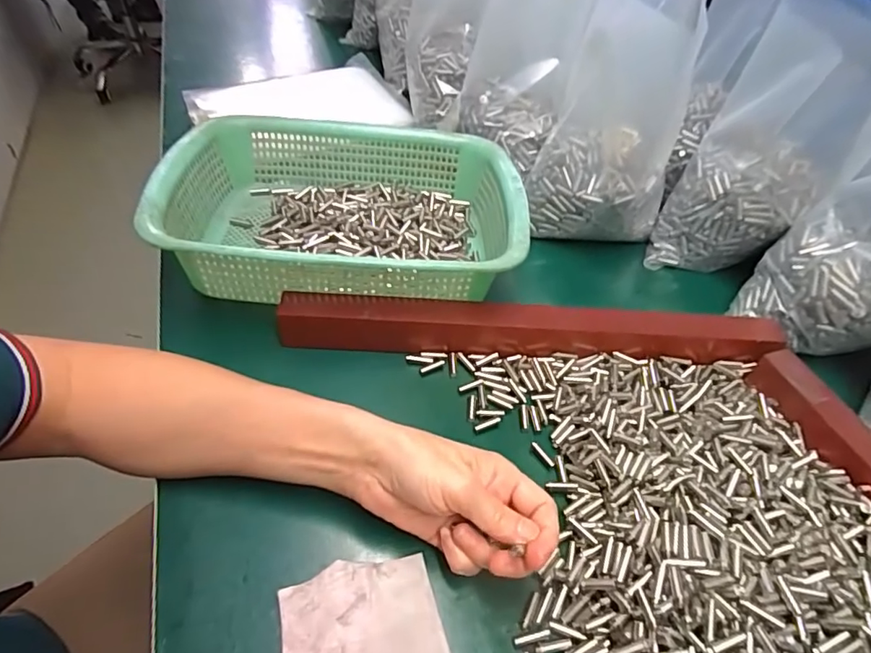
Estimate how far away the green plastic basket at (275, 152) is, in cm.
47.8
